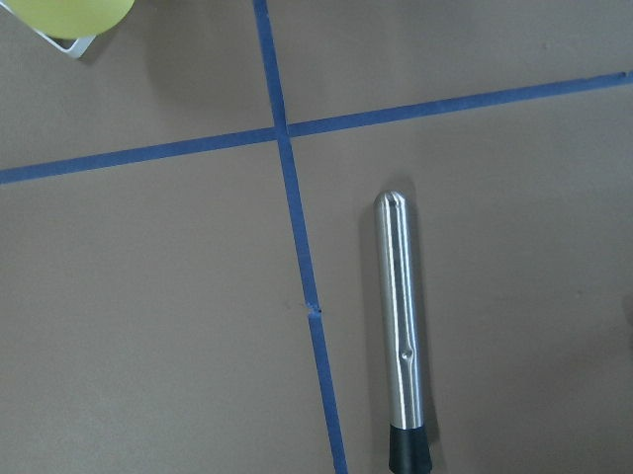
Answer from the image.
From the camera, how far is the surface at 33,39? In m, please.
0.326

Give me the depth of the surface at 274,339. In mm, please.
348

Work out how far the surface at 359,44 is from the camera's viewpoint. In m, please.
0.338

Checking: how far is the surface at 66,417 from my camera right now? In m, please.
0.344

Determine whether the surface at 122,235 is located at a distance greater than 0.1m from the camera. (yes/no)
Yes.

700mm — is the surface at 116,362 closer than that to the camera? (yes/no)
Yes.

